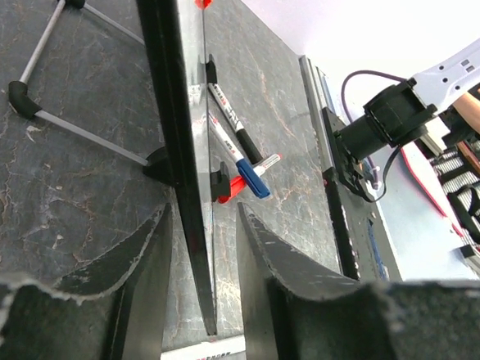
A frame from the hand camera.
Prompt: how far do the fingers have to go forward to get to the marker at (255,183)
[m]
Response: 0.114m.

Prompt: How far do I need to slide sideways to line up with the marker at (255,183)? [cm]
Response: Right by 4.5cm.

